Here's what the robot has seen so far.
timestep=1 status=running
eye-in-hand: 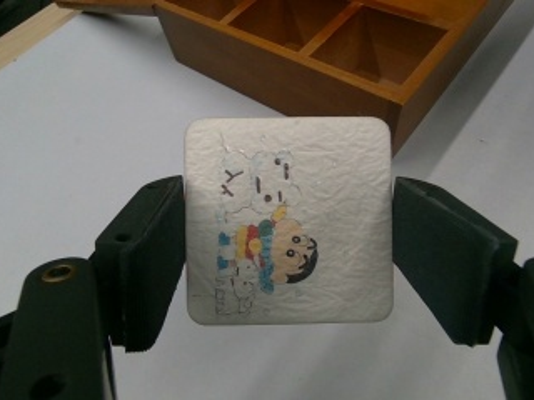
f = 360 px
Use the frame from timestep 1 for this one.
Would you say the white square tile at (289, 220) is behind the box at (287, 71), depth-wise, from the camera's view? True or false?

False

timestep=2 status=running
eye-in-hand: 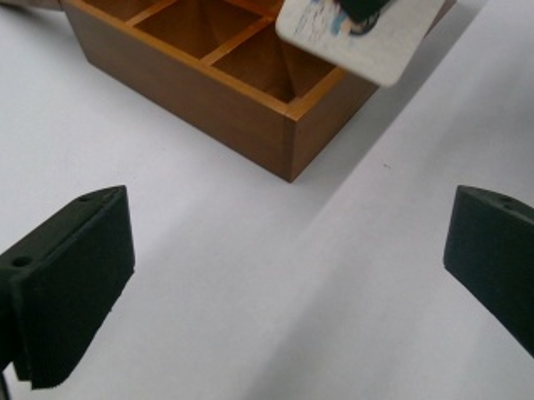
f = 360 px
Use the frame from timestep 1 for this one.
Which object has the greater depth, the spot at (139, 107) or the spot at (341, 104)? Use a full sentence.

Of the spot at (139, 107) and the spot at (341, 104), the one sitting further away is the spot at (139, 107).

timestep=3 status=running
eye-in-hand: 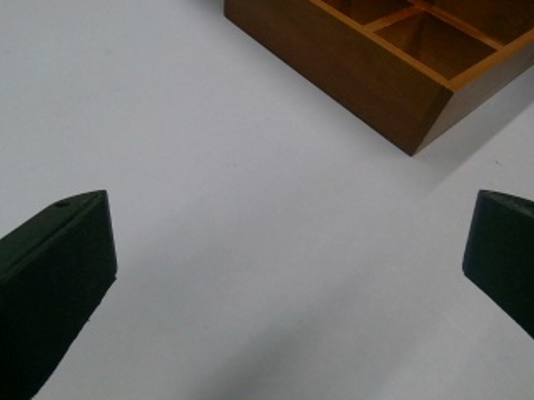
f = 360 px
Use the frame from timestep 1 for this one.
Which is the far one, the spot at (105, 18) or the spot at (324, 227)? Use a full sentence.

Of the spot at (105, 18) and the spot at (324, 227), the camera is farther from the spot at (105, 18).

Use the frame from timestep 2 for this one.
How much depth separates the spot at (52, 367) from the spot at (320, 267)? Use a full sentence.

The depth offset of the spot at (320, 267) relative to the spot at (52, 367) is 11.6 cm.

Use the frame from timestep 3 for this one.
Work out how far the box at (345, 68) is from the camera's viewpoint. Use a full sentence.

The box at (345, 68) lies at roughly 23.3 cm from the camera.

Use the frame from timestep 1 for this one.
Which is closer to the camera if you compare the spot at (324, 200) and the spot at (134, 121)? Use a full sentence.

Between the spot at (324, 200) and the spot at (134, 121), the one that comes first in depth is the spot at (324, 200).

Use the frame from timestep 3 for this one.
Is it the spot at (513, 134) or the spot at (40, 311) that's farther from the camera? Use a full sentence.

Depth comparison of the spot at (513, 134) and the spot at (40, 311): the farther is the spot at (513, 134).

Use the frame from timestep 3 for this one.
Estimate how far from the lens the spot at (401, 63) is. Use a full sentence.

The estimated depth of the spot at (401, 63) from the camera is 20.3 cm.

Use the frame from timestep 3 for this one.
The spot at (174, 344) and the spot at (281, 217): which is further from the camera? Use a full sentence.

Of the spot at (174, 344) and the spot at (281, 217), the more distant from the viewpoint is the spot at (281, 217).

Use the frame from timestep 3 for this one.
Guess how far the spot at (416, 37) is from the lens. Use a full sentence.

Relative to the camera, the spot at (416, 37) sits at a depth of 24.9 cm.

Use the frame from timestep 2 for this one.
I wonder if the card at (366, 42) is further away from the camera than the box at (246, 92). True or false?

False

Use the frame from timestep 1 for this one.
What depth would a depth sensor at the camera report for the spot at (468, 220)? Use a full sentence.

In camera coordinates, the spot at (468, 220) has a depth of 7.1 cm.

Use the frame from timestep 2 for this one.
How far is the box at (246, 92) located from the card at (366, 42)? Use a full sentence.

The distance from the box at (246, 92) to the card at (366, 42) is 6.4 cm.

